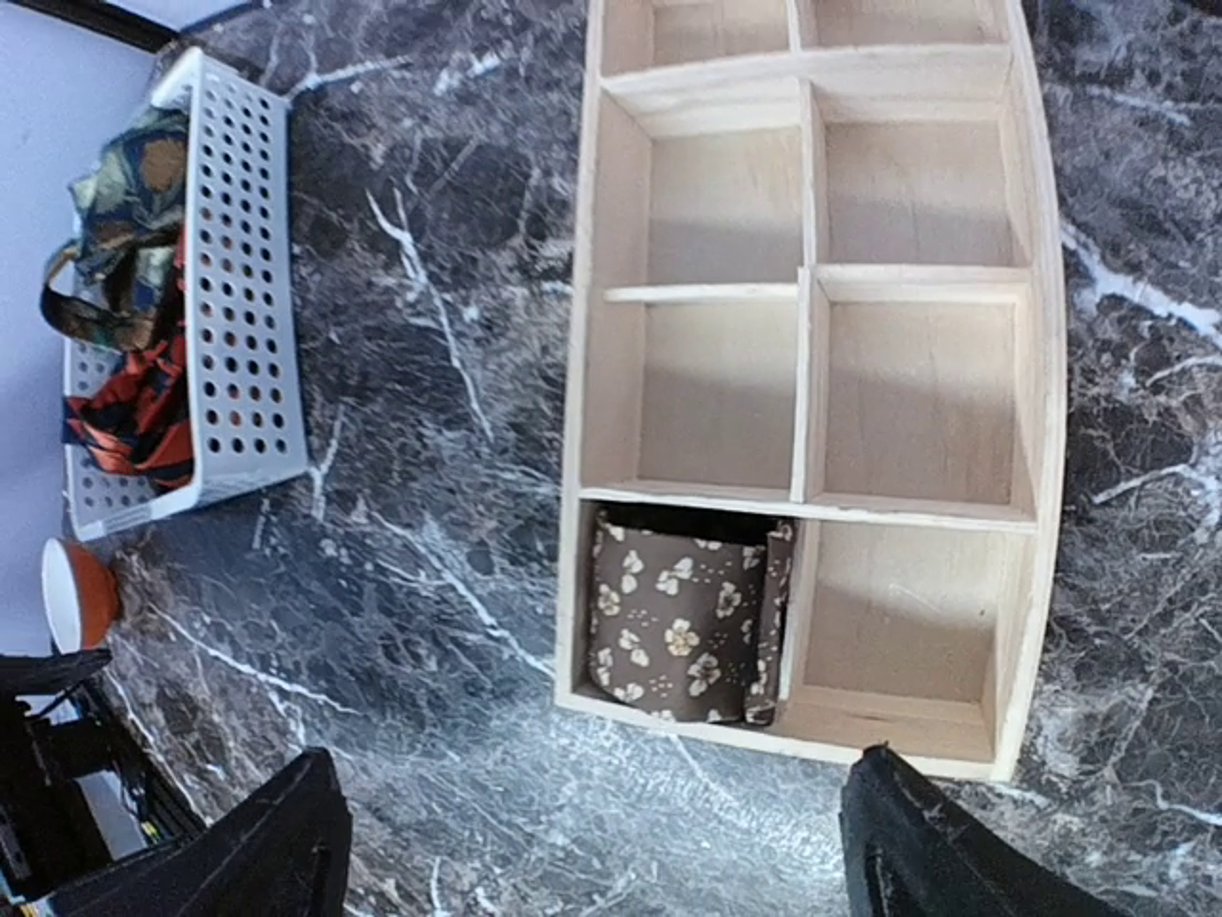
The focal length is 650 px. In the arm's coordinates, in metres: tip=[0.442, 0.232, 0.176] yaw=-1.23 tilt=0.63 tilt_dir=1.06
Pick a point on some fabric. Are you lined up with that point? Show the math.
Fabric: at (676, 597)
Going straight down, the gripper lands at: (754, 630)
Error right in the image ≈ -0.022 m
Error up in the image ≈ 0.011 m
Image right, in the arm's axes = (cos(yaw), sin(yaw)) = (cos(-1.23), sin(-1.23)) = (0.334, -0.942)
Image up, in the arm's axes = (-sin(yaw), cos(yaw)) = (0.942, 0.334)
Move = error right × image right + error up × image up = -0.022 × (0.334, -0.942) + 0.011 × (0.942, 0.334) = (0.003, 0.024) m
Target = tip + move = (0.442, 0.232) + (0.003, 0.024) = (0.445, 0.256) m
Distance to move = √(0.003² + 0.024²) = 0.024 m
Lined up (within 0.02 m)? 0.024 ≥ 0.02, so no
